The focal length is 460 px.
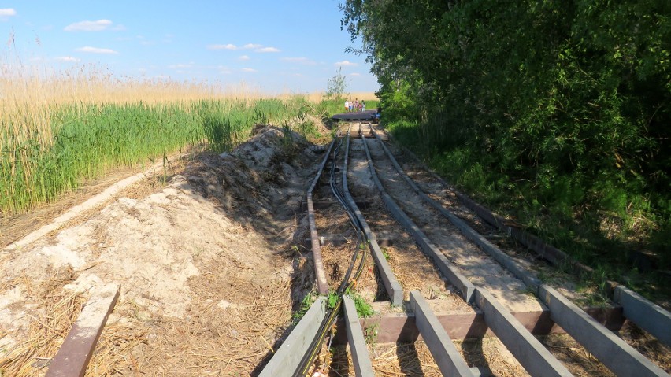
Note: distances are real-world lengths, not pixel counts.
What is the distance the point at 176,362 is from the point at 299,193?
6.53 metres

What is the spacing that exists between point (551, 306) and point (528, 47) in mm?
4170

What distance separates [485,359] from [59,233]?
4.49m

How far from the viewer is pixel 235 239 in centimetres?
655

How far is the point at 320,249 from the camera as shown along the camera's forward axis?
6180 mm

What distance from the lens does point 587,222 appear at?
7039 mm

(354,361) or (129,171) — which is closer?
(354,361)

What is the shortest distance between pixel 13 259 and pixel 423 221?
5.80 m

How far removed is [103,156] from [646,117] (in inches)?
382

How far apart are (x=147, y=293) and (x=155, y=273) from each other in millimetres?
334

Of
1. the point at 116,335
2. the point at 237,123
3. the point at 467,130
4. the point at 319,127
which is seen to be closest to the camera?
the point at 116,335

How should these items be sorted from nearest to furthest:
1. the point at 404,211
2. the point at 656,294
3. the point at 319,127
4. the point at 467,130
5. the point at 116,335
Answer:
the point at 116,335 → the point at 656,294 → the point at 404,211 → the point at 467,130 → the point at 319,127

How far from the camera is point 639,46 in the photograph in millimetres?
5848

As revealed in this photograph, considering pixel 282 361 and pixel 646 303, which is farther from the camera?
pixel 646 303

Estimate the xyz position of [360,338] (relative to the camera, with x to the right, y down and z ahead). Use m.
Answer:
(0.20, 1.21, 3.69)

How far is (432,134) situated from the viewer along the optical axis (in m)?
14.7

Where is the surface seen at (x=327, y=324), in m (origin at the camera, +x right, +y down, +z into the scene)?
(-0.07, 1.19, 3.99)

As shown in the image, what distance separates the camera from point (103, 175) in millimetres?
8789

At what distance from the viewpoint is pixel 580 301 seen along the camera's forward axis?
4.65 meters

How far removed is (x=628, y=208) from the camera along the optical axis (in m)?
7.20

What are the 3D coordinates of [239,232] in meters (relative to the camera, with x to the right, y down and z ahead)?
(-1.47, 0.67, 6.96)

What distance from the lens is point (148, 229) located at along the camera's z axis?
534 centimetres

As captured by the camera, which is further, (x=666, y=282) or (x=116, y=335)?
(x=666, y=282)
